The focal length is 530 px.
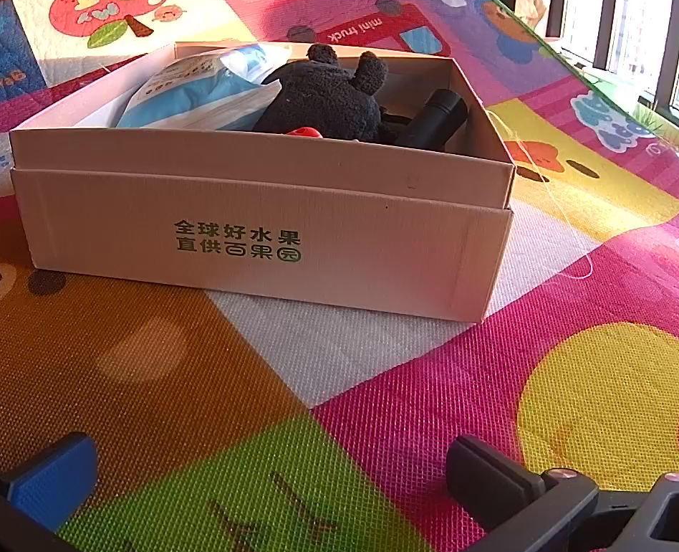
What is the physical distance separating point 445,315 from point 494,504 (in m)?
0.111

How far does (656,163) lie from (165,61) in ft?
1.385

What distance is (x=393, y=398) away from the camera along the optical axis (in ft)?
0.568

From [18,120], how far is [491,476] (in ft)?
1.420

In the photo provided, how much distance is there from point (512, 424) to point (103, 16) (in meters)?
0.510

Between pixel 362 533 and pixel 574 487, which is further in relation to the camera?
pixel 362 533

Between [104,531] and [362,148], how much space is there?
0.143 m

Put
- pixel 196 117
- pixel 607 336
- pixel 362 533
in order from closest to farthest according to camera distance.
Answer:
pixel 362 533 < pixel 607 336 < pixel 196 117

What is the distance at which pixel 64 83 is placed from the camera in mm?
404

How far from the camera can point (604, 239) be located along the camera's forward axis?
27.5 cm

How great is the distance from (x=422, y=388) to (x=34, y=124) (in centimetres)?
18.6

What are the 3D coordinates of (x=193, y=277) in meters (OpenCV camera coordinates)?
(-0.058, 0.000, 0.209)

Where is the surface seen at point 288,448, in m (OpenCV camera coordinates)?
(-0.015, 0.051, 0.152)

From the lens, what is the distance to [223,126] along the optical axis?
25.3 cm

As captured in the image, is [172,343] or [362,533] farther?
[172,343]

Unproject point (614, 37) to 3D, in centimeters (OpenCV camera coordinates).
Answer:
(173.7, -147.3, 274.9)

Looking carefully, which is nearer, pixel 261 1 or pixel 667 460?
pixel 667 460

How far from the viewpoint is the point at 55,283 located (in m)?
0.209

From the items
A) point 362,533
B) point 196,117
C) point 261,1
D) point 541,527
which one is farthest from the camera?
point 261,1

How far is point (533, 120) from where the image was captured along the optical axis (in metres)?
0.469

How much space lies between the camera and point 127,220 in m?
0.196

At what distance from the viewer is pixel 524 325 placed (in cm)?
21.1

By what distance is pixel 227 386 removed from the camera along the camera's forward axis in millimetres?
171
